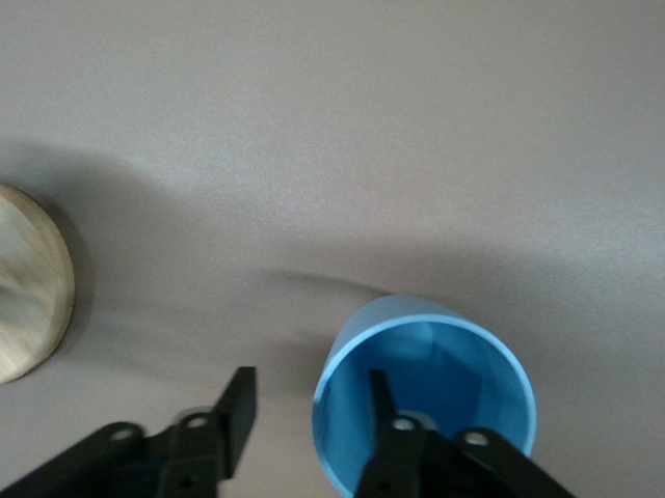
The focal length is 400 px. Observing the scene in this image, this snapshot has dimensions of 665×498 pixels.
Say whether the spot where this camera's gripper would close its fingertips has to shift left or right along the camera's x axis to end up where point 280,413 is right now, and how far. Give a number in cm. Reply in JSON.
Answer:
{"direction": "left", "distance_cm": 2.5}

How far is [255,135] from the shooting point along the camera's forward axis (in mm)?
240

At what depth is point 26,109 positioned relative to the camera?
0.802 feet

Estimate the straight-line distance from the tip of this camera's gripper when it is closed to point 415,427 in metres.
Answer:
0.06

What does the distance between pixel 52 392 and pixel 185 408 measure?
0.09 metres

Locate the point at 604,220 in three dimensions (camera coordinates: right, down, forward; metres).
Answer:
(0.159, -0.020, 0.236)

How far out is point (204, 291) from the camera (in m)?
0.25

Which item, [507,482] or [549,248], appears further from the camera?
[549,248]

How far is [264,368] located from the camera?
251mm

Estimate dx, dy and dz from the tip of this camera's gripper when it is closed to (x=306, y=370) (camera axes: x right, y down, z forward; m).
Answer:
(-0.008, 0.011, 0.085)

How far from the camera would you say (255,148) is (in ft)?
0.79

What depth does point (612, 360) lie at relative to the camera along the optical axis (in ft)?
0.79

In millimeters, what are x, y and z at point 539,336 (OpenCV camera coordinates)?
(124, 51, 243)

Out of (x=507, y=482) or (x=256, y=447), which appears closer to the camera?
(x=507, y=482)

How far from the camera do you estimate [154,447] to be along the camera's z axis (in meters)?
0.11

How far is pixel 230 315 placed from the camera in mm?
249

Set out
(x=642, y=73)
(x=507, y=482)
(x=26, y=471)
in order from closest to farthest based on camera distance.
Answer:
(x=507, y=482) → (x=642, y=73) → (x=26, y=471)

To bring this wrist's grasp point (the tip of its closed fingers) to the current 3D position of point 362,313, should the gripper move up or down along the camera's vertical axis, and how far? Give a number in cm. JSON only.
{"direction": "up", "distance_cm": 3.2}

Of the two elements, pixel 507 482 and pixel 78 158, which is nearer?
pixel 507 482

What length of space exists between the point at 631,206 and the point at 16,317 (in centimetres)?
37.5

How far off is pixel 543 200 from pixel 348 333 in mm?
152

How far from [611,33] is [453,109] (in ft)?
0.32

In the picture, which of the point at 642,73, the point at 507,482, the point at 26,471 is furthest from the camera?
the point at 26,471

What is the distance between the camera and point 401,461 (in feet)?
0.31

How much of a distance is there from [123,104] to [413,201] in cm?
18.4

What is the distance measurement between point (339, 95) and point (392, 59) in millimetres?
37

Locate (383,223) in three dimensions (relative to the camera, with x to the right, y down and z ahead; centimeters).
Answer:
(2.9, -1.8, 24.1)
